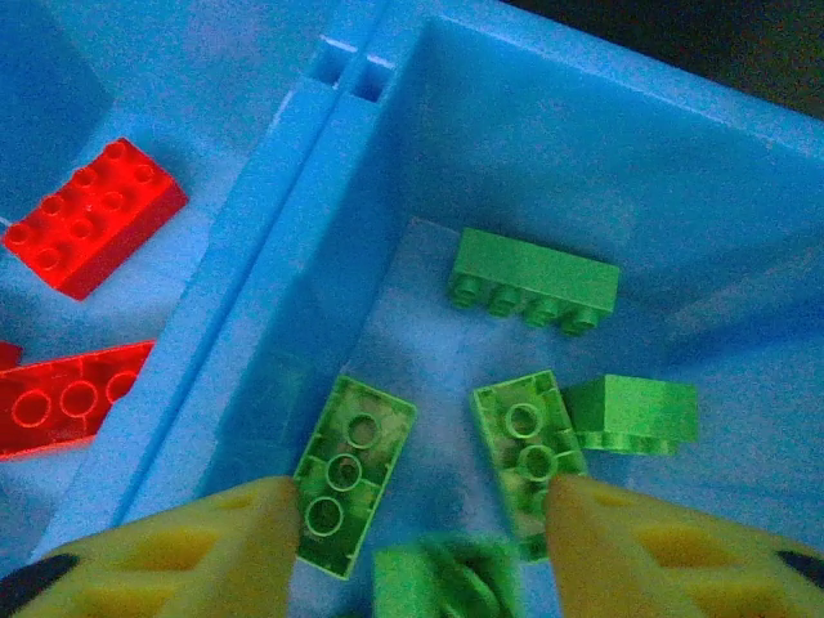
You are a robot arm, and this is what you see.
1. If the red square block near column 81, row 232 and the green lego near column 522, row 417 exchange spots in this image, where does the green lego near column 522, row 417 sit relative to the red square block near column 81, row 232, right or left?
left
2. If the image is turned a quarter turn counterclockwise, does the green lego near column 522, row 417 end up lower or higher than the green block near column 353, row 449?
higher
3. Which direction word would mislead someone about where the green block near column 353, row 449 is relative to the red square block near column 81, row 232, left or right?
left
